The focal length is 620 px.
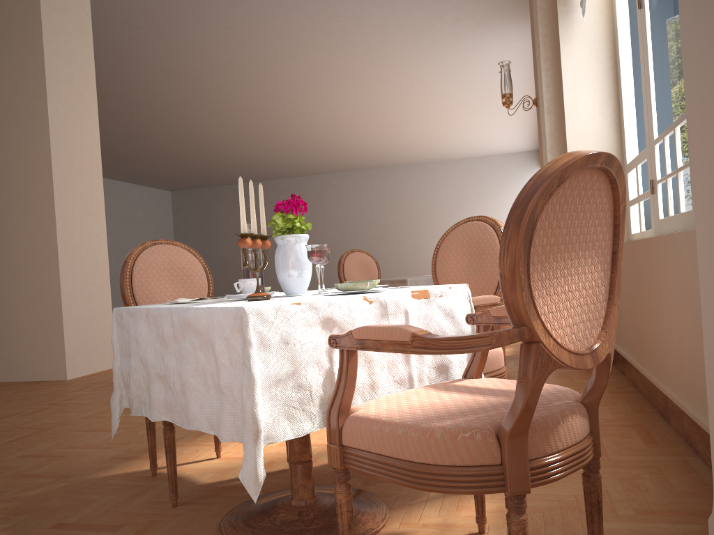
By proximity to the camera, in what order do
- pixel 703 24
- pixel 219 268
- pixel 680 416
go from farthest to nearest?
pixel 219 268
pixel 680 416
pixel 703 24

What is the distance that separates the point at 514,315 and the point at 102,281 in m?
5.37

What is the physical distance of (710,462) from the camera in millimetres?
2059

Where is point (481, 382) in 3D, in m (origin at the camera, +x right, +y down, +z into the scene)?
(0.32, 0.27, 1.58)

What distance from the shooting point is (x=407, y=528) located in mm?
1752

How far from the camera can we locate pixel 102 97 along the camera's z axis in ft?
34.3

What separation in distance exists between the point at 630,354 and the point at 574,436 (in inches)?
98.1

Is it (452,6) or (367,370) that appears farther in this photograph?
(452,6)

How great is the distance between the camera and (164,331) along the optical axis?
1.61 metres

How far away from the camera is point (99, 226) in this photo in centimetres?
577

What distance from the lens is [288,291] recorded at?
70.4 inches

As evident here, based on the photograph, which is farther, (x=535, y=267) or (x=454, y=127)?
(x=454, y=127)

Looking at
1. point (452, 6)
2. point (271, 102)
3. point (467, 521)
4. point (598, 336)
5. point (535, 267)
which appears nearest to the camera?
point (535, 267)

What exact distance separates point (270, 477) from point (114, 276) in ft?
56.3

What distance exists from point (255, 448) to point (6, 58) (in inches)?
212

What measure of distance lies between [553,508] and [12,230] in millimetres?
5124

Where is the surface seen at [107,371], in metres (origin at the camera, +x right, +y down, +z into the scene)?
(-2.27, 0.88, 5.61)

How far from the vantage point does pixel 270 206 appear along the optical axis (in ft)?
67.0

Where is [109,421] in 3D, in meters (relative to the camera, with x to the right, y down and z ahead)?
(-1.39, 0.82, 3.46)

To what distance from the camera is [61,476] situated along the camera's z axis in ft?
8.13

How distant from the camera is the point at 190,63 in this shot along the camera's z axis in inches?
360

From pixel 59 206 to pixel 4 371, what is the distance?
1.53 meters

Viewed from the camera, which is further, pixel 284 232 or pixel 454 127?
pixel 454 127
